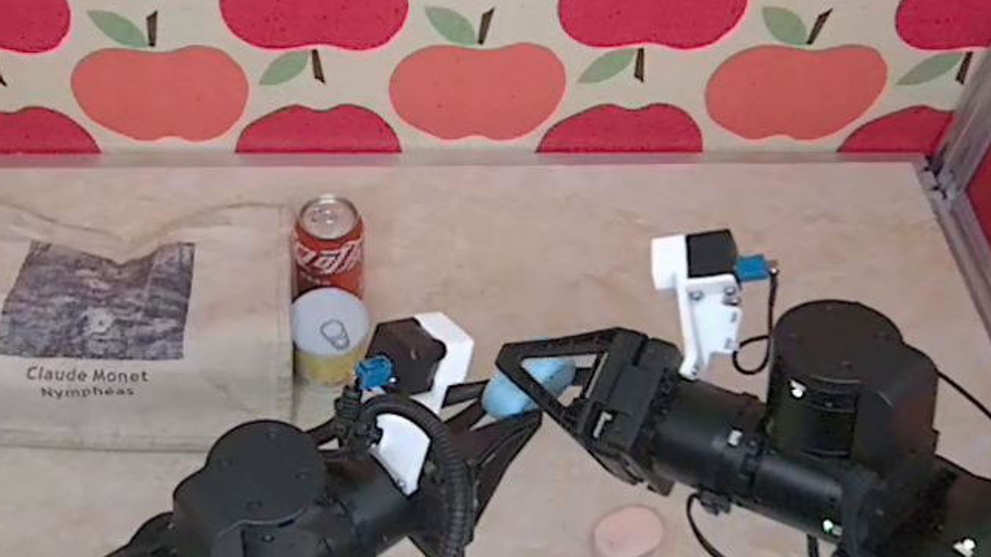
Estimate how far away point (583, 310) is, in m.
1.111
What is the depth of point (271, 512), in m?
0.519
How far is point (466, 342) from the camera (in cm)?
58.4
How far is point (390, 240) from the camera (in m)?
1.172
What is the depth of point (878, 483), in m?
0.518
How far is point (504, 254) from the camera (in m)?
1.166
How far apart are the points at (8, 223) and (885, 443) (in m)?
0.860
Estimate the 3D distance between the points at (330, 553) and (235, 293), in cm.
48.6
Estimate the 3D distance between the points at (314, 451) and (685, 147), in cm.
86.6
